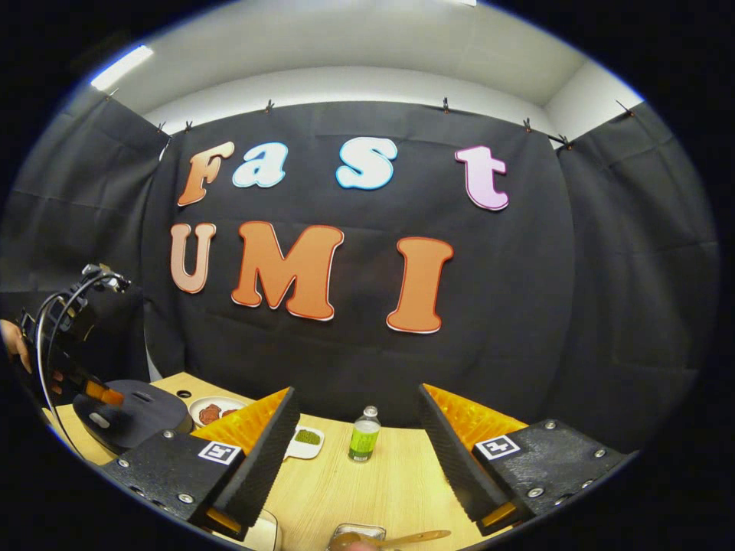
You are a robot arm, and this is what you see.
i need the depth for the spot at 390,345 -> 27.5 inches.
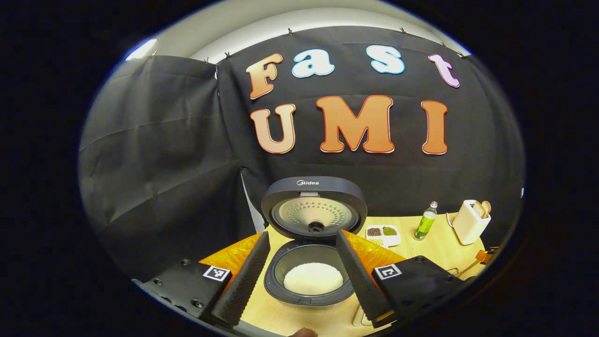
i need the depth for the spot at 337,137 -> 27.0 inches.
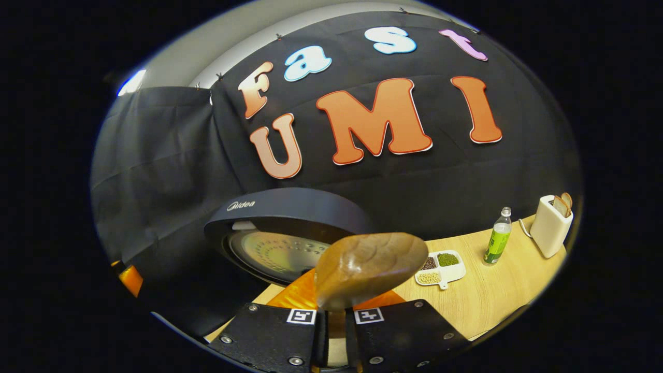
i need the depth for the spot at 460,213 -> 19.5 inches.
